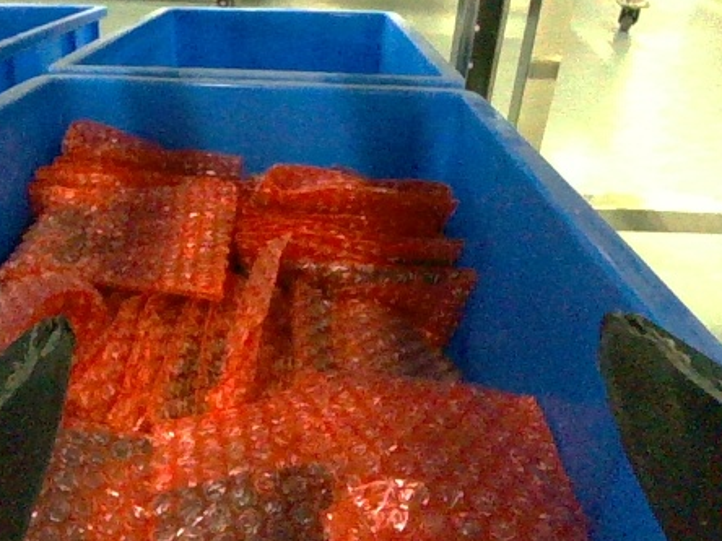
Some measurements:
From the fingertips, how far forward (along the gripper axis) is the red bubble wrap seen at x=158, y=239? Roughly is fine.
0.26 metres.
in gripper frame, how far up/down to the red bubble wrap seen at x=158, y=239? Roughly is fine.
Down: 0.15 metres.
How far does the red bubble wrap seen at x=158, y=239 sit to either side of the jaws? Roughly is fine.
Left: 0.08 metres.
